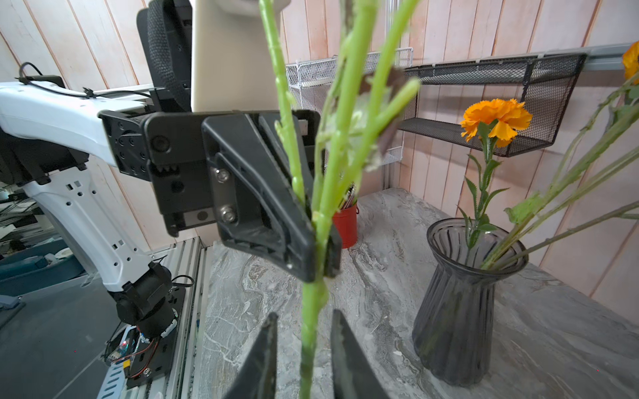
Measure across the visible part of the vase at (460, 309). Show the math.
Physical size ≈ 20.4 cm
Endpoints: (442, 379), (479, 237)
Size in pixels = √((479 − 442)² + (379 − 237)²) = 147 px
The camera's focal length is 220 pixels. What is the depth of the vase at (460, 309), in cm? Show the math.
Distance from the camera = focal length × physical size / size in pixels = 220 × 20.4 / 147 = 30.5 cm
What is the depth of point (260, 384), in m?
0.060
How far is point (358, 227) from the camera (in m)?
0.687
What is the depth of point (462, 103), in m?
0.557
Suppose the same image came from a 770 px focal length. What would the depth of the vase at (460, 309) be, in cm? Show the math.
Distance from the camera = focal length × physical size / size in pixels = 770 × 20.4 / 147 = 106.9 cm
